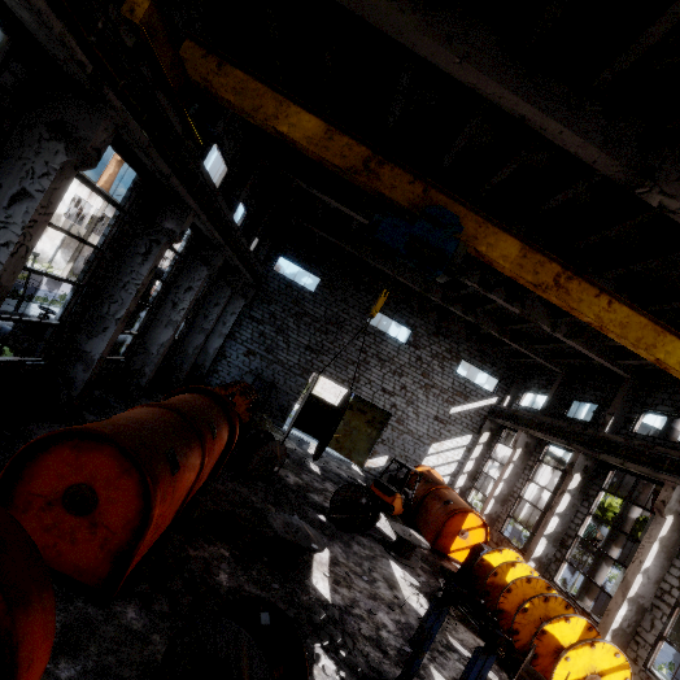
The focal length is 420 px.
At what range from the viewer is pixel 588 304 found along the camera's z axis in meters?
8.68

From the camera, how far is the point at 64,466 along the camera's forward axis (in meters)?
5.99

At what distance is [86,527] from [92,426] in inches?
57.7

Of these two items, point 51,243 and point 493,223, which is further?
point 51,243

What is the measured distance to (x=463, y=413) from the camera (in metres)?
25.5

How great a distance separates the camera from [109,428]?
6357 mm

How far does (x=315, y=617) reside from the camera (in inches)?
310

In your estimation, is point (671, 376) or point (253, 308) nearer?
point (671, 376)

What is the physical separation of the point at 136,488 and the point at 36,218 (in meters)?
4.45

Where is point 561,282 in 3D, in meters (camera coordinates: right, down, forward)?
(4.65, -1.19, 8.66)

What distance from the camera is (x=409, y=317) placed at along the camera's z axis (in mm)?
25470

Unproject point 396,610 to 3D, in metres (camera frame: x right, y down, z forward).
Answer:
(1.44, 6.86, 10.05)

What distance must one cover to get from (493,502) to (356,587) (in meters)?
13.0

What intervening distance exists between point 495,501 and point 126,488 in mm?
19367

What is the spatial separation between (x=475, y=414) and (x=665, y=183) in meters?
19.8

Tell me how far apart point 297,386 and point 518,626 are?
16.8m

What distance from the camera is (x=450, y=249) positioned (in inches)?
323

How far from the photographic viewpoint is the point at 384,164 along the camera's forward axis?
848 centimetres

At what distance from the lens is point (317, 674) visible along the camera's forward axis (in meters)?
6.61

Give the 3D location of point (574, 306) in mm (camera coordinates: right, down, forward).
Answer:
(4945, -674, 8666)

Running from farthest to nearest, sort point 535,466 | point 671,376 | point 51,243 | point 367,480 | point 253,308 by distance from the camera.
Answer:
1. point 51,243
2. point 253,308
3. point 367,480
4. point 535,466
5. point 671,376

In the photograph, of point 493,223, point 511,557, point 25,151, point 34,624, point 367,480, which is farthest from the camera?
point 367,480
